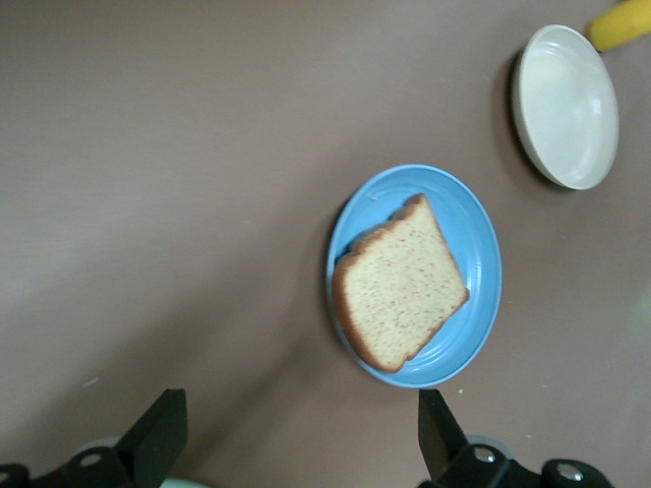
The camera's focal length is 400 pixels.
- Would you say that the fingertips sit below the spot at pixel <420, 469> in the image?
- no
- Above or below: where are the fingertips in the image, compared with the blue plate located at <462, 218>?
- below
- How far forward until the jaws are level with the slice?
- roughly 16.7 centimetres
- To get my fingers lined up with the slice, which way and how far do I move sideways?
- right by 6.9 centimetres
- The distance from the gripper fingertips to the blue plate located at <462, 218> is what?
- roughly 28.3 centimetres
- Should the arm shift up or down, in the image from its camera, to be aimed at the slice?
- up
